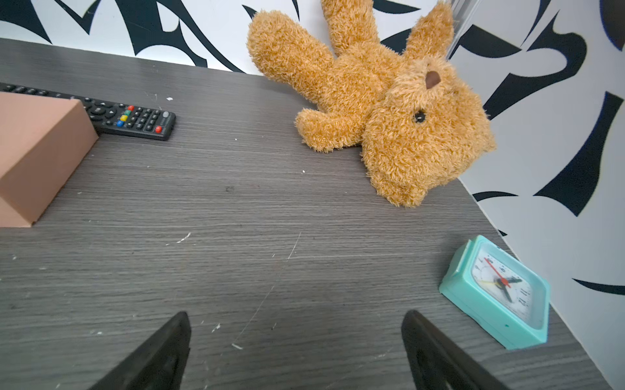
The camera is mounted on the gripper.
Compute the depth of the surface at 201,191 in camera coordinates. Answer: approx. 215mm
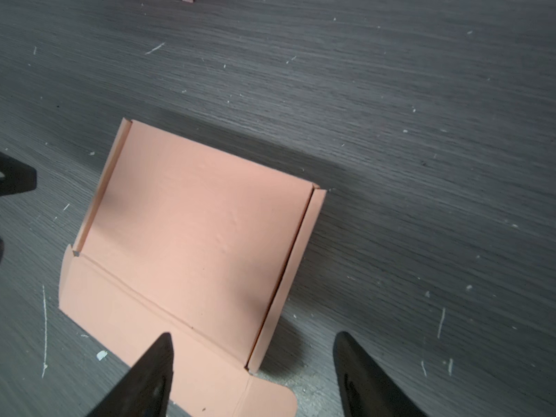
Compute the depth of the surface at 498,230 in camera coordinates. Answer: approx. 148mm
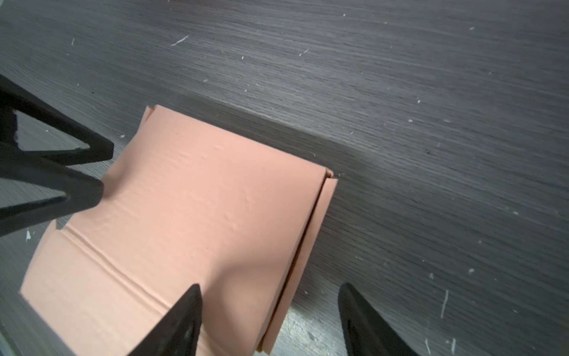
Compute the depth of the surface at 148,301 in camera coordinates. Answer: approx. 106mm
